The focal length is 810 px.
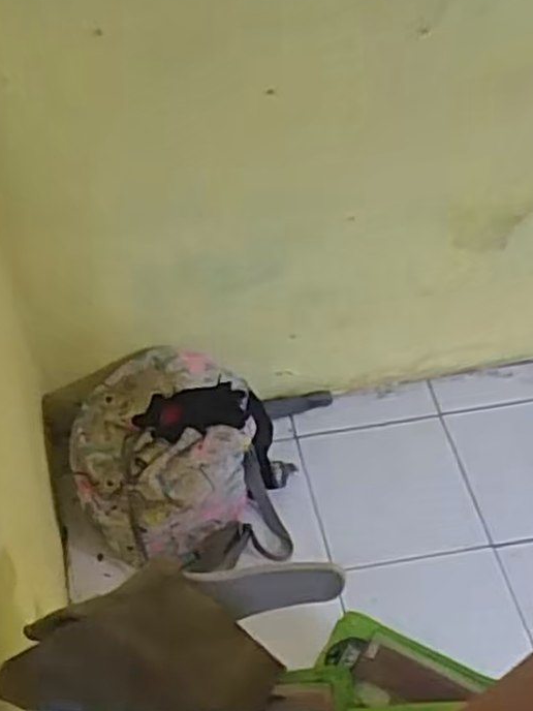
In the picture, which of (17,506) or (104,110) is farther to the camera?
(17,506)

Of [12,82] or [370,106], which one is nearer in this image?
[12,82]

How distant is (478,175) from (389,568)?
2.170 ft

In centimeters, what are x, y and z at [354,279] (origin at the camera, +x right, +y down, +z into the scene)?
(14.8, -12.5, 145.1)

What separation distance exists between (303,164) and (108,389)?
493 mm

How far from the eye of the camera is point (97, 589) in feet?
4.387

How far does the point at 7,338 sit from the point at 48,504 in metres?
0.292

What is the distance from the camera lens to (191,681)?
0.604 meters

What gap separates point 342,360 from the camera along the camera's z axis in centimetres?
158.8

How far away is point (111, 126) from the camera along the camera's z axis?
1.096 m

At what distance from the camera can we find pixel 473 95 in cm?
120.0

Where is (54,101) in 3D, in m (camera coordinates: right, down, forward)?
(-0.267, -0.312, 1.044)

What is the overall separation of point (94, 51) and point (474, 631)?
3.577 ft

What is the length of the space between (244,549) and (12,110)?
79.3 cm

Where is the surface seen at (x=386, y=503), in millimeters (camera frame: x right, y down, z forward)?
(219, 275, 1490)

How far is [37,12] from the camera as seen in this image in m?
0.922

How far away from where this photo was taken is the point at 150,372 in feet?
4.565

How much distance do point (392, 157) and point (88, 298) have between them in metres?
0.515

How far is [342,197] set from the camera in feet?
4.257

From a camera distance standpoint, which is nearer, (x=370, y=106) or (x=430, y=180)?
(x=370, y=106)

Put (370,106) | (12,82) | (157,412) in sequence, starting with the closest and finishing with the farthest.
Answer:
(12,82) < (370,106) < (157,412)

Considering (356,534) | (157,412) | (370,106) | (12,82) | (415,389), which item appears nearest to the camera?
(12,82)

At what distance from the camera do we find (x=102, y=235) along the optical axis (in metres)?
1.260
